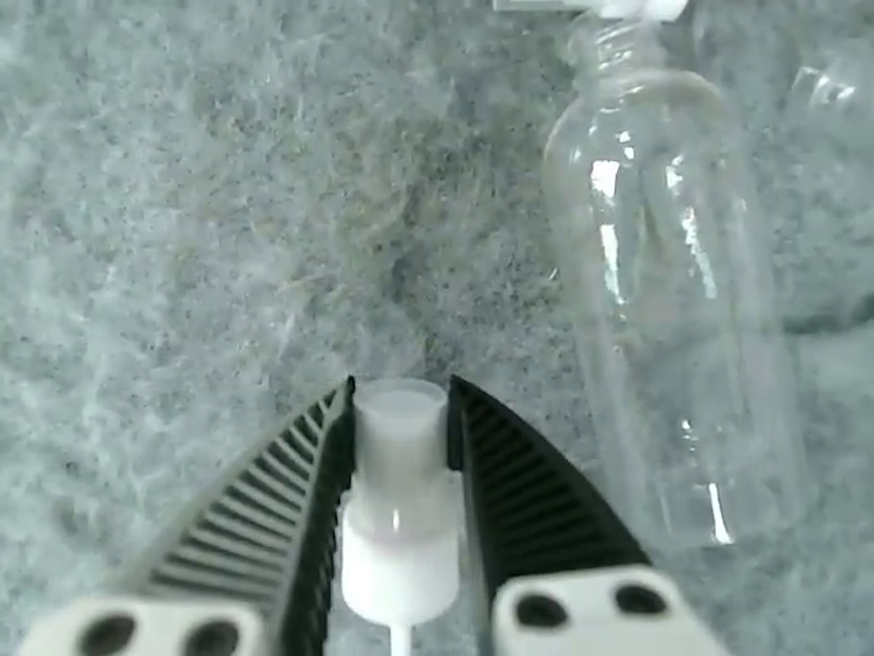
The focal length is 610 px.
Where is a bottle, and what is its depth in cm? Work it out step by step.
Pixel: (665, 274)
Edges: (565, 297), (766, 257)
Apparent span = √((766 − 565)² + (297 − 257)²) = 205 px
Actual span ≈ 4.8 cm
Distance = focal length × actual span / apparent span = 610 × 4.8 / 205 = 14.3 cm
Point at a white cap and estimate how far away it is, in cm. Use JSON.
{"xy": [399, 577], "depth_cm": 12.9}
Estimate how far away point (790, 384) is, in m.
0.15
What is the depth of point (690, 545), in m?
0.16
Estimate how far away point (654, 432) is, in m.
0.15
